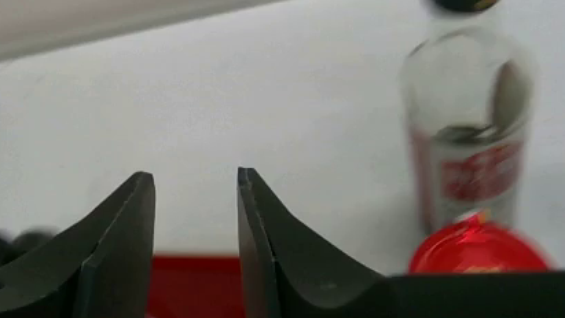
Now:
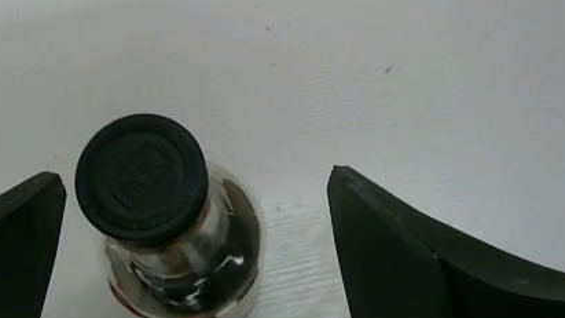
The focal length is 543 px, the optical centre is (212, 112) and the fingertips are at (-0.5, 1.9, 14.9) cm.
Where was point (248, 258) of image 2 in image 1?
[520, 97]
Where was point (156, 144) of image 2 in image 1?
out of view
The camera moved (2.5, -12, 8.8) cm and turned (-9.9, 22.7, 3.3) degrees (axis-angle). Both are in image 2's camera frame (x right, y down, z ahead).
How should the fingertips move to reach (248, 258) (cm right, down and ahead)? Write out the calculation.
Match in image 1: (520, 97)
Lens distortion: small
Without the rotation = (520, 97) rotated by (9.9, -22.7, -3.3) degrees = (277, -2)
Parallax in y = -2 - 258 = -260 px
Pixels from centre = -2 - 112 = -114 px
Depth = (focal length * move down - pixels from centre * move ahead) / parallax = (543 * (-12) - (-114) * 8.8) / (-260) = (-6516 - (-1003.2)) / (-260) = -5512.8 / (-260) = 21.2 cm
Right of the camera = (x - centre x) * depth / focal length = (248 - 212) * 21.2 / 543 = 1.4 cm
Down from the camera = (y - centre y) * depth / focal length = (258 - 112) * 21.2 / 543 = 5.7 cm
From the fingertips = (right, down, depth) - fingertips = (1.4, 5.7, 21.2) - (-0.5, 1.9, 14.9) = (1.9, 3.8, 6.3) cm
Is that point where the fingertips would close? no
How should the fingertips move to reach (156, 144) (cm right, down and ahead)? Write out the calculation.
Match in image 1: out of view, so can't triangulate
Depth ≈ 12.7 cm
Right of the camera = (x - centre x) * depth / focal length = (156 - 212) * 12.7 / 543 = -1.3 cm
Down from the camera = (y - centre y) * depth / focal length = (144 - 112) * 12.7 / 543 = 0.7 cm
From the fingertips = (right, down, depth) - fingertips = (-1.3, 0.7, 12.7) - (-0.5, 1.9, 14.9) = (-0.8, -1.2, -2.2) cm
Is that point where the fingertips would close? no
